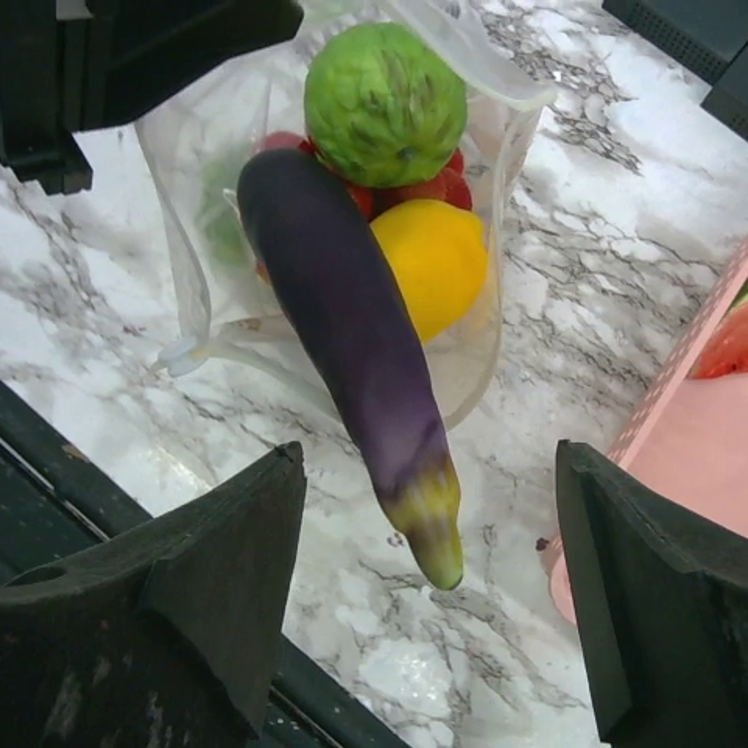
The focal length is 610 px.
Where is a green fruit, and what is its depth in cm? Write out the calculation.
Pixel: (384, 105)
Edge pixels: (320, 53), (444, 164)
Apparent size = √((444 − 320)² + (164 − 53)²) = 166 px
Actual size ≈ 7.0 cm
Depth = focal length × actual size ÷ apparent size = 610 × 7.0 ÷ 166 = 25.7 cm
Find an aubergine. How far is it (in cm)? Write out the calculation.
Pixel: (307, 232)
Edge pixels: (325, 386), (417, 340)
Apparent size = √((417 − 325)² + (386 − 340)²) = 103 px
Actual size ≈ 4.0 cm
Depth = focal length × actual size ÷ apparent size = 610 × 4.0 ÷ 103 = 23.7 cm
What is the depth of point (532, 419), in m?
0.39
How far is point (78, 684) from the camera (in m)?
0.06
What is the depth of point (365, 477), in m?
0.38
